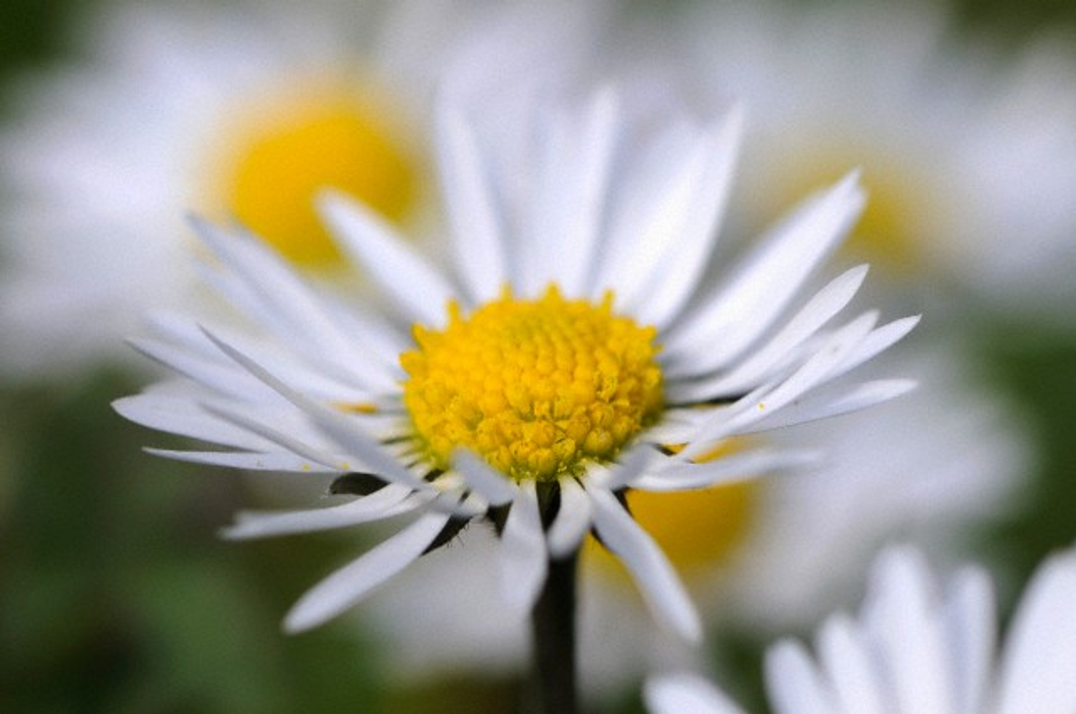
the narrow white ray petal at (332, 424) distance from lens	2.6 inches
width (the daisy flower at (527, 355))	0.9 inches
